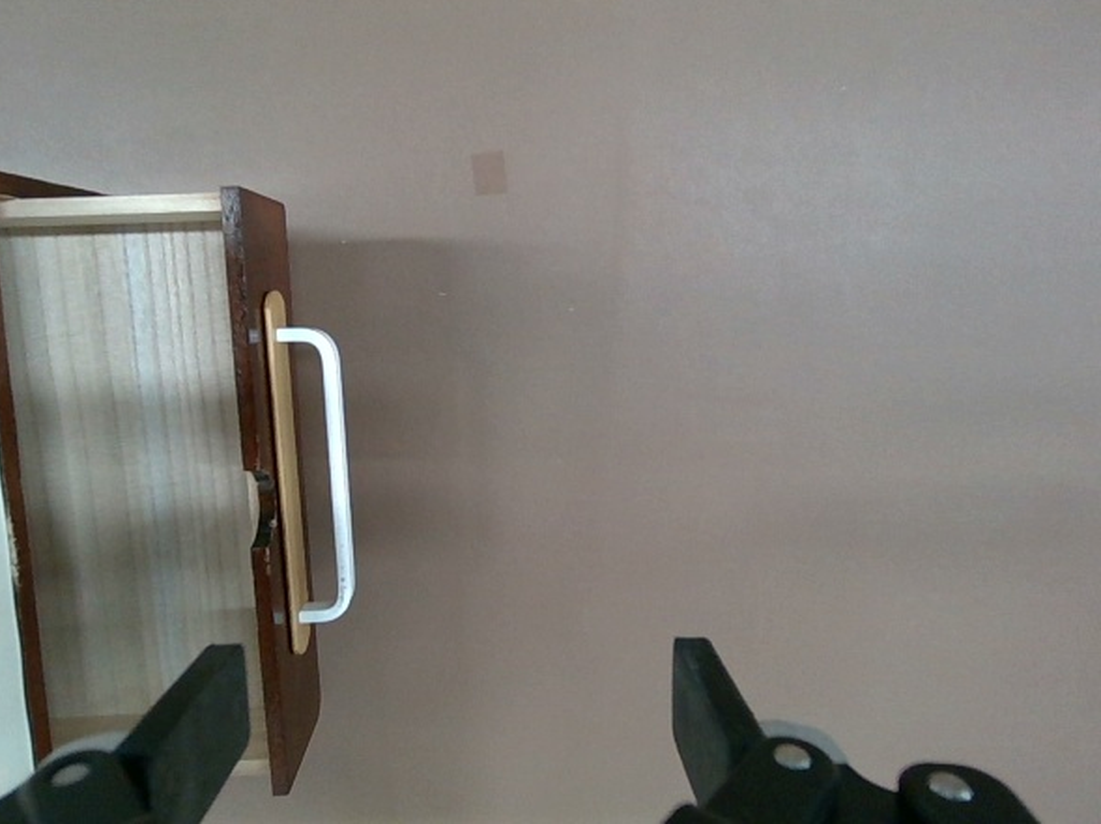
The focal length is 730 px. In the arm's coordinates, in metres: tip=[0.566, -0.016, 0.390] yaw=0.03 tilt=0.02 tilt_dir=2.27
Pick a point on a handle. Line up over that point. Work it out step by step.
Handle: pixel (337, 481)
Spot straight below the gripper: (495, 378)
Offset right in the picture ≈ -0.087 m
Offset up in the picture ≈ -0.037 m
Picture right, in the arm's axes = (cos(yaw), sin(yaw)) = (cos(0.03), sin(0.03)) = (1.000, 0.030)
Picture up, in the arm's axes = (-sin(yaw), cos(yaw)) = (-0.030, 1.000)
Move = offset right · picture right + offset up · picture up = -0.087 · (1.000, 0.030) + (-0.037) · (-0.030, 1.000) = (-0.086, -0.040) m
New position = tip + move = (0.566, -0.016) + (-0.086, -0.040) = (0.480, -0.056) m
Length of the move = √((-0.086)² + (-0.040)²) = 0.095 m
Lined up before moving (within 0.02 m)? 0.095 ≥ 0.02, so no
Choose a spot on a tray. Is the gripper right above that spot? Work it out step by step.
Tray: pixel (120, 469)
Spot straight below the gripper: (495, 378)
Offset right in the picture ≈ -0.213 m
Offset up in the picture ≈ -0.031 m
Picture right, in the arm's axes = (cos(yaw), sin(yaw)) = (cos(0.03), sin(0.03)) = (1.000, 0.030)
Picture up, in the arm's axes = (-sin(yaw), cos(yaw)) = (-0.030, 1.000)
Move = offset right · picture right + offset up · picture up = -0.213 · (1.000, 0.030) + (-0.031) · (-0.030, 1.000) = (-0.212, -0.037) m
New position = tip + move = (0.566, -0.016) + (-0.212, -0.037) = (0.354, -0.053) m
Length of the move = √((-0.212)² + (-0.037)²) = 0.215 m
Lined up (within 0.02 m)? 0.215 ≥ 0.02, so no
